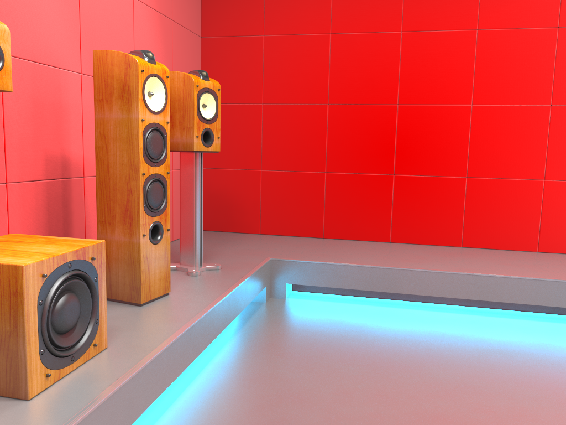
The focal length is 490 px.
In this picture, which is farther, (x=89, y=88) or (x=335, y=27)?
(x=335, y=27)

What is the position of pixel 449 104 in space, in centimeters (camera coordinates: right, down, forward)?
(116, -75, 342)

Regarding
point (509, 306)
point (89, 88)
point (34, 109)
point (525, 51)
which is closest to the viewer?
point (34, 109)

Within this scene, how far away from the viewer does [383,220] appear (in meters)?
3.61

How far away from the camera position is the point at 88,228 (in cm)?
249

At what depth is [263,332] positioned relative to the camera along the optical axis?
2463 mm

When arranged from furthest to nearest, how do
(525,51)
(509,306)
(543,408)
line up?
(525,51), (509,306), (543,408)

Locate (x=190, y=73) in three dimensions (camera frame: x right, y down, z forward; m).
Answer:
(-0.48, -0.71, 2.52)

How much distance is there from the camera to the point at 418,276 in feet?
9.24

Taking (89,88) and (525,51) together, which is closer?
(89,88)

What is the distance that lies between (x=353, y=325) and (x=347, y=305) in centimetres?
33

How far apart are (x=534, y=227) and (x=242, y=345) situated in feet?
7.46

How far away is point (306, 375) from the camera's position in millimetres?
2001

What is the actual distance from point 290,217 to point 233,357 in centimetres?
174

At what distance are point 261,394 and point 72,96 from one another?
1.61 metres

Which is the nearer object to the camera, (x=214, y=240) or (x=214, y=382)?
(x=214, y=382)

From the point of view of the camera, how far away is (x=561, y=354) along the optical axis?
228cm

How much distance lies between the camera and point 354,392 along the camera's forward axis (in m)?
1.87

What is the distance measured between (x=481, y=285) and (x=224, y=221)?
1.98 meters

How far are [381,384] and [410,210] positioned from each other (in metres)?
1.84

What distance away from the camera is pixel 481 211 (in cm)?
345

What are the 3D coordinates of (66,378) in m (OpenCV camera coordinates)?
(-0.62, 0.47, 1.39)

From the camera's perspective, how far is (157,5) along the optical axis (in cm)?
307
